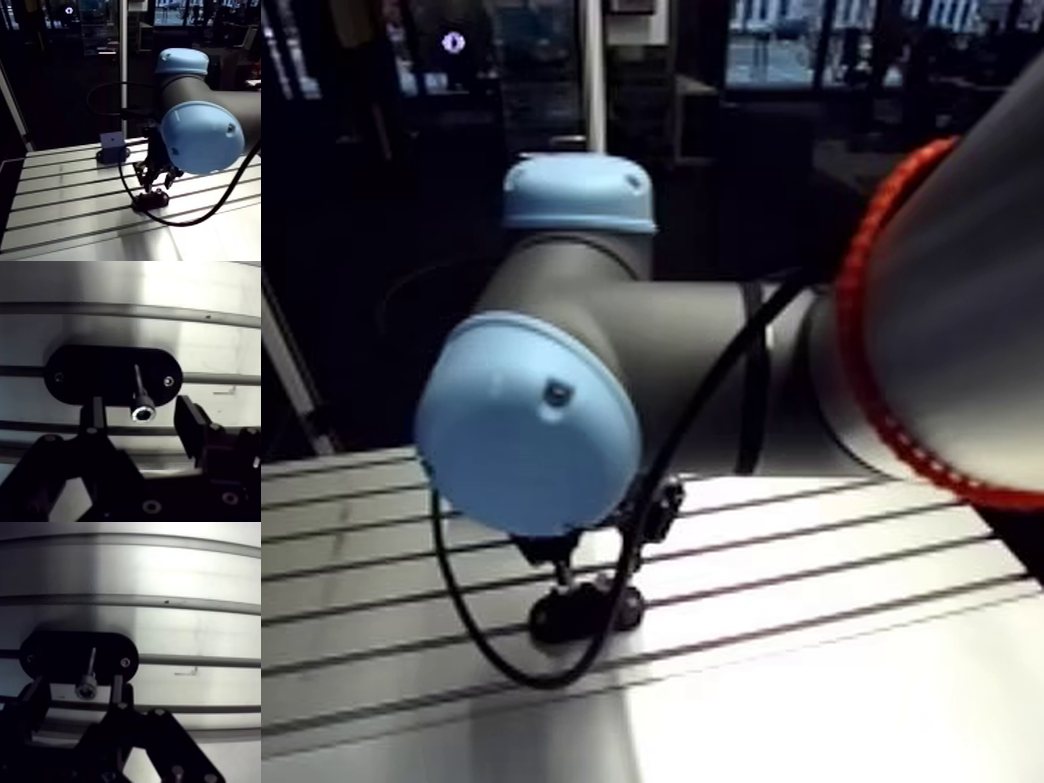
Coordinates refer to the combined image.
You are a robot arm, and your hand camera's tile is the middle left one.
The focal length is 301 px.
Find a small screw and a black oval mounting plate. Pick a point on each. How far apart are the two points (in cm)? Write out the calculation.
Small screw: at (59, 375), depth ≈ 21.8 cm
Black oval mounting plate: at (95, 377), depth ≈ 21.8 cm
Difference across the image ≈ 2.6 cm
Depth difference = 21.8 − 21.8 = 0.0 cm
Total distance = √(difference across the image² + depth difference²) = √(2.6² + 0.0²) = 2.6 cm
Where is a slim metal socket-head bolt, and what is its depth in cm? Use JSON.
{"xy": [139, 389], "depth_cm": 19.7}
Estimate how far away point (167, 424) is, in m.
0.245
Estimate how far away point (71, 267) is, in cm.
20.1
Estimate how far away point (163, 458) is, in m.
0.256
